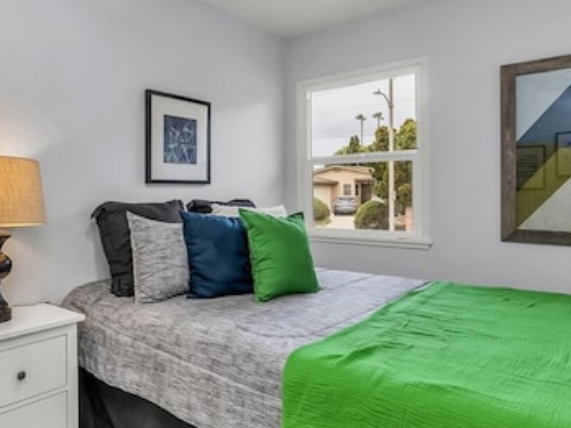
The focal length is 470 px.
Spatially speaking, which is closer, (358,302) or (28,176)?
(28,176)

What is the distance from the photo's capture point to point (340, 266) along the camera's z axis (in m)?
3.78

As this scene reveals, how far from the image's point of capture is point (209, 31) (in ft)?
10.4

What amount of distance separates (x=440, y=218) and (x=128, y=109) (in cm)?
218

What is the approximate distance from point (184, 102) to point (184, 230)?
1074 millimetres

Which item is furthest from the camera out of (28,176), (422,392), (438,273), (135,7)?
(438,273)

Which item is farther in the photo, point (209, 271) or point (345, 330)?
point (209, 271)

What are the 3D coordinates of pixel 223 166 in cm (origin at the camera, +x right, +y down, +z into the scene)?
(-47, -35, 336)

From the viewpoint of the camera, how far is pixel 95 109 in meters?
2.37

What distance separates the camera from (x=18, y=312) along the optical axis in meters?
1.89

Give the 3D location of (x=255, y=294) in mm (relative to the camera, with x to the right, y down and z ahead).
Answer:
(-159, 374, 2212)

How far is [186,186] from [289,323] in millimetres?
1477

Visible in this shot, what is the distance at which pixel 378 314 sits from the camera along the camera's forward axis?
2034mm

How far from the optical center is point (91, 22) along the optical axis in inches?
91.6

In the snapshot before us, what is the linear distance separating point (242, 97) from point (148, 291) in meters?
1.91

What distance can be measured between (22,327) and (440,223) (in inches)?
105

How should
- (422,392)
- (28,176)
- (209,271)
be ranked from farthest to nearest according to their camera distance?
(209,271) → (28,176) → (422,392)

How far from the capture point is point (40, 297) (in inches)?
83.1

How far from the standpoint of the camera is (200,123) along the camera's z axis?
3092mm

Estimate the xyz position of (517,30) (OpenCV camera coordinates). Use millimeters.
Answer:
(1365, -1120, 3079)

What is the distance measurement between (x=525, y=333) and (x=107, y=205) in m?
1.89

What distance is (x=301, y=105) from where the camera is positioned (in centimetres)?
392
